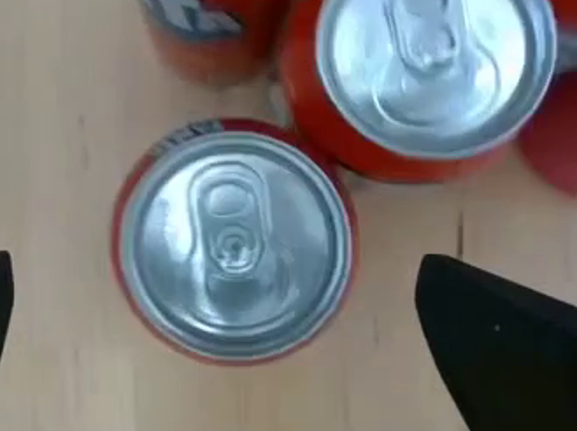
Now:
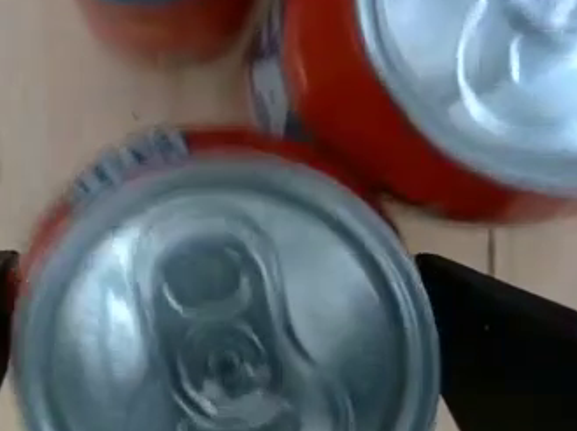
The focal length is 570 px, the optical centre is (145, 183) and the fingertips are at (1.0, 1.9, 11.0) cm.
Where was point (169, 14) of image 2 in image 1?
[216, 49]
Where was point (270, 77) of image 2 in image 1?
[278, 95]
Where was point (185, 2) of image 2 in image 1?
[227, 42]
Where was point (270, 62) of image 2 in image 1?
[277, 85]
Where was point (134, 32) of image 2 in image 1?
[192, 60]
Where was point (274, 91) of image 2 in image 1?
[280, 103]
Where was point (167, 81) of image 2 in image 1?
[213, 94]
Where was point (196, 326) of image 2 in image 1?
[221, 225]
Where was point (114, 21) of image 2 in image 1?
[180, 53]
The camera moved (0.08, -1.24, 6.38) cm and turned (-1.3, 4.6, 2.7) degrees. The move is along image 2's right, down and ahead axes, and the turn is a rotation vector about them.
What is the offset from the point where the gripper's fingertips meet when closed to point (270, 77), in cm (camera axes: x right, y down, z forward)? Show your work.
In image 1: (278, 95)
Lens distortion: small
Without the rotation = (278, 95) rotated by (1.3, -4.6, -2.7) degrees = (226, 78)
Parallax in x = 226 − 270 = -44 px
Pixels from centre = 226 − 145 = 81 px
Depth = (focal length × move right − pixels from centre × move ahead) ÷ parallax = (570 × 0.08 − 81 × 6.38) ÷ (-44) = (45.6 − 516.78) ÷ (-44) = -471.18 ÷ (-44) = 10.7 cm
Right of the camera = (x − centre x) × depth ÷ focal length = (270 − 145) × 10.7 ÷ 570 = 2.3 cm
Down from the camera = (y − centre y) × depth ÷ focal length = (77 − 183) × 10.7 ÷ 570 = -2.0 cm
Offset = (right, down, depth) − fingertips = (2.3, -2.0, 10.7) − (1.0, 1.9, 11.0) = (1.3, -3.9, -0.3) cm
Would closing now pinch that exact spot? no
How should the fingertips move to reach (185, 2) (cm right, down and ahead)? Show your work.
In image 1: (227, 42)
Lens distortion: small, but the shift is too small to rely on once the turn is undone
Depth ≈ 12.6 cm
Right of the camera = (x − centre x) × depth ÷ focal length = (185 − 145) × 12.6 ÷ 570 = 0.9 cm
Down from the camera = (y − centre y) × depth ÷ focal length = (2 − 183) × 12.6 ÷ 570 = -4.0 cm
Offset = (right, down, depth) − fingertips = (0.9, -4.0, 12.6) − (1.0, 1.9, 11.0) = (-0.1, -5.9, 1.6) cm
Would closing now pinch that exact spot? no
